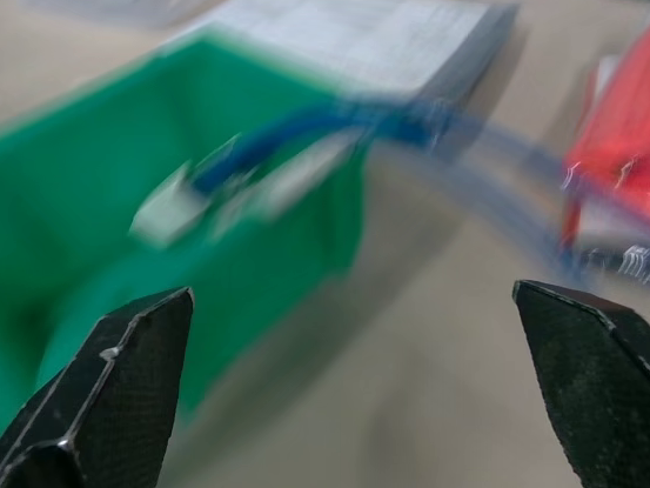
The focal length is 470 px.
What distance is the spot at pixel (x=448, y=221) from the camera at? The depth is 20.6 centimetres.
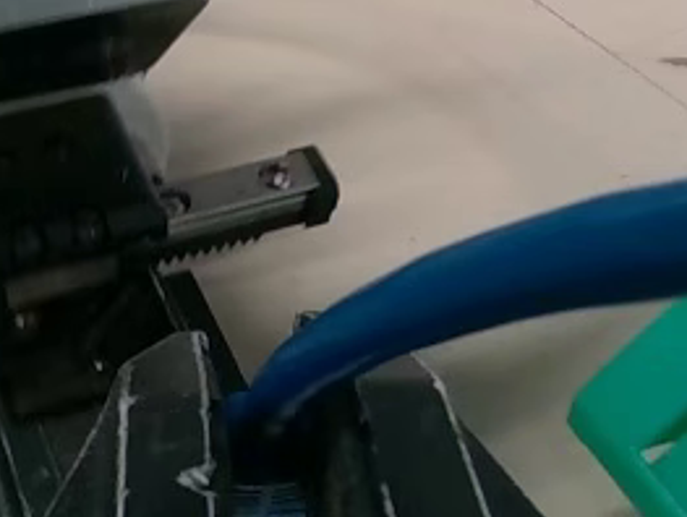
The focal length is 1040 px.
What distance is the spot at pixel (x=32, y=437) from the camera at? The depth is 14.3 centimetres.
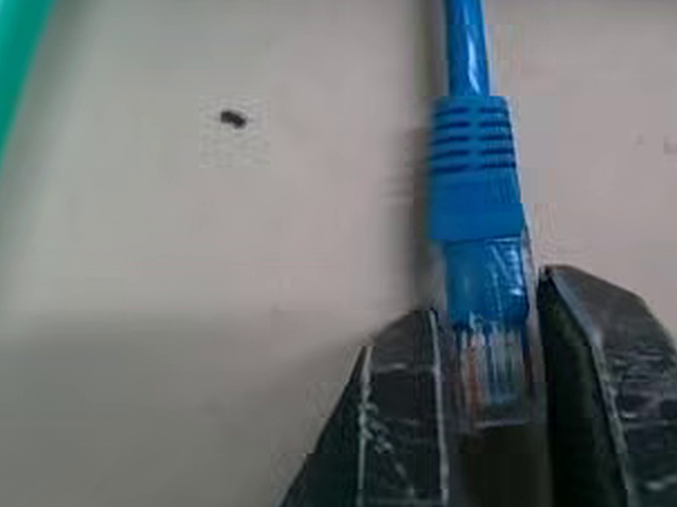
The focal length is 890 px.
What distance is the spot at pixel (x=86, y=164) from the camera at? The depth is 12.0 centimetres.
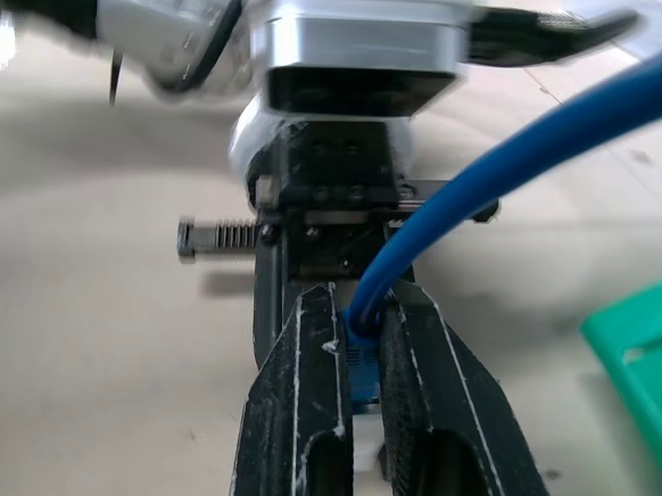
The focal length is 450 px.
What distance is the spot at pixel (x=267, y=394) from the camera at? The depth is 6.4 centimetres.
